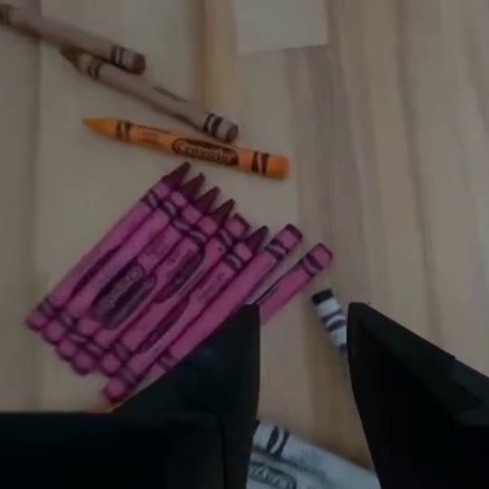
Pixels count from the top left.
Looking at the image, are the gripper's fingertips to the left or to the right of the orange crayon at x=254, y=162?
Right

Along the image's horizontal axis, which side of the outermost magenta crayon at x=227, y=300 do the jaws fall on?
Right

The outermost magenta crayon at x=227, y=300 doesn't move. Which direction in the frame, up or down, does the orange crayon at x=254, y=162 have to travel to reach it?
Down

i'm wondering: would 2 inches forward take the fingertips past the orange crayon at x=254, y=162? Answer yes or no.
No

